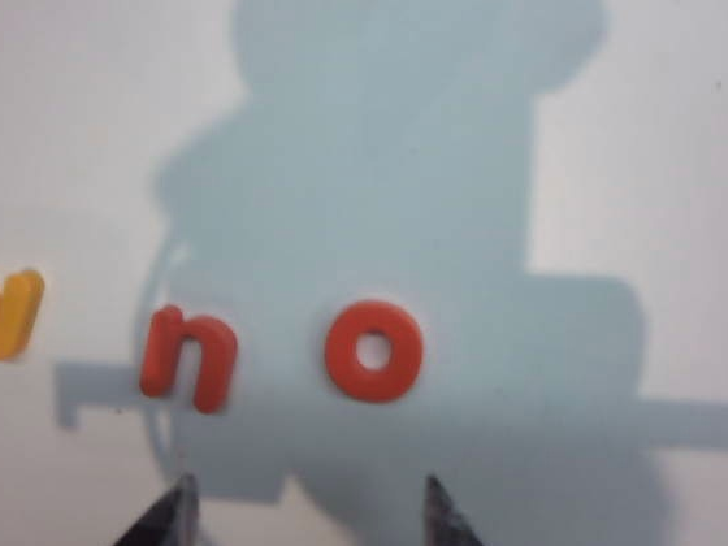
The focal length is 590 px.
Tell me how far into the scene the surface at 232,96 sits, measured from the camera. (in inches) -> approx. 5.5 inches
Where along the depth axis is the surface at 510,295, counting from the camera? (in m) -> approx. 0.141 meters
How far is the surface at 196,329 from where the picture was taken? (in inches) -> approx. 5.9 inches
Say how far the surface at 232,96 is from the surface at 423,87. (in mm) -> approx. 45 millimeters
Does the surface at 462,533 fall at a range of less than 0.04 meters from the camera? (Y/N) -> N
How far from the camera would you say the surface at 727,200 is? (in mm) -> approx. 132 millimeters
